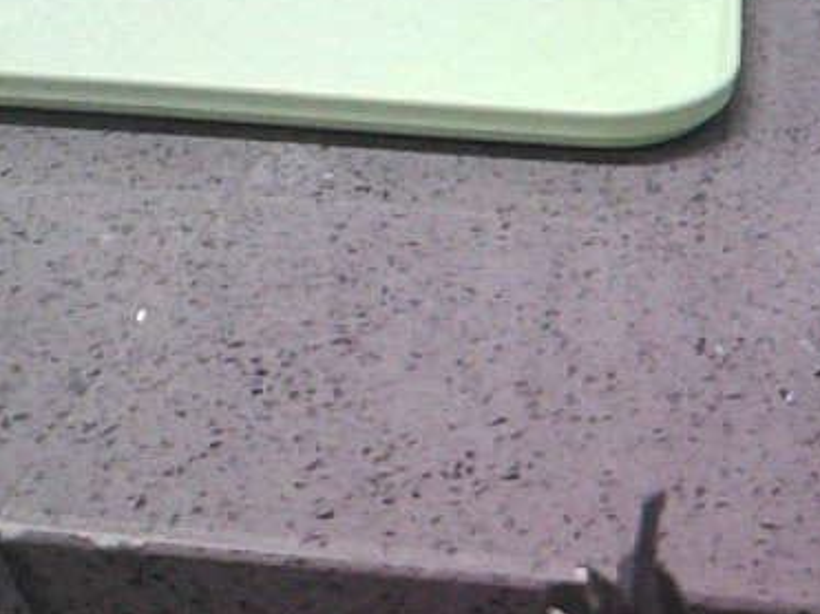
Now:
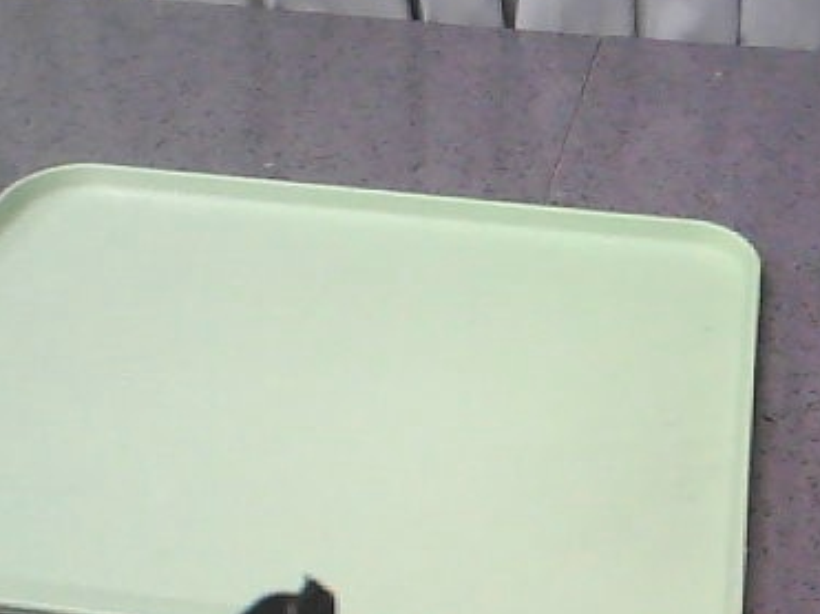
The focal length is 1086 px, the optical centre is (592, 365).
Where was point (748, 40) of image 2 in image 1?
out of view
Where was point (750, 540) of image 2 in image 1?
[745, 50]
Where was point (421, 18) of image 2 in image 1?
out of view
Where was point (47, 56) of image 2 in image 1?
out of view
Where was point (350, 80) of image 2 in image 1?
out of view
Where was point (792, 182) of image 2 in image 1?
out of view
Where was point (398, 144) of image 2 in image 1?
out of view
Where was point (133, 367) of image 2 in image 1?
out of view
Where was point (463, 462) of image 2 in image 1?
out of view
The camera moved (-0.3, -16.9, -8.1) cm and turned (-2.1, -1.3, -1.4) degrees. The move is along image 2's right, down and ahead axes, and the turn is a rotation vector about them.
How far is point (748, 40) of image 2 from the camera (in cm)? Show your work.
In image 1: out of view, so can't triangulate
Estimated depth: about 73.8 cm
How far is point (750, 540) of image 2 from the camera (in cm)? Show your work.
In image 1: (745, 50)
Lens distortion: small
With the camera's turn undone = (745, 50) rotated by (2.1, 1.3, 1.4) degrees = (780, 9)
Shift in y = 9 - 540 = -531 px
Pixels from centre = 9 - 365 = -356 px
Depth = (focal length * move down - pixels from centre * move ahead) / shift = (1086 * (-16.9) - (-356) * (-8.1)) / (-531) = (-18353.4 - 2883.6) / (-531) = -21237 / (-531) = 40.0 cm
